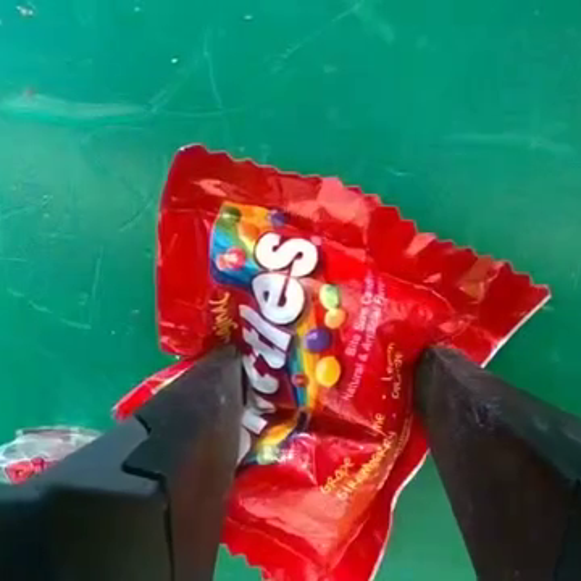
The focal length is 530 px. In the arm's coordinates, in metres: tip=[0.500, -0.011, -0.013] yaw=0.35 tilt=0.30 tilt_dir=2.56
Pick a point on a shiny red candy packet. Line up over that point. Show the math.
Shiny red candy packet: at (305, 280)
Going straight down, the gripper lands at: (345, 376)
Error right in the picture ≈ -0.005 m
Error up in the picture ≈ 0.022 m
Picture right, in the arm's axes = (cos(yaw), sin(yaw)) = (cos(0.35), sin(0.35)) = (0.939, 0.343)
Picture up, in the arm's axes = (-sin(yaw), cos(yaw)) = (-0.343, 0.939)
Move = error right * picture right + error up * picture up = -0.005 * (0.939, 0.343) + 0.022 * (-0.343, 0.939) = (-0.012, 0.019) m
New position = tip + move = (0.500, -0.011) + (-0.012, 0.019) = (0.488, 0.008) m
Length of the move = sqrt((-0.012)^2 + 0.019^2) = 0.022 m
Lined up to begin with (within 0.02 m)? 0.022 >= 0.02, so no
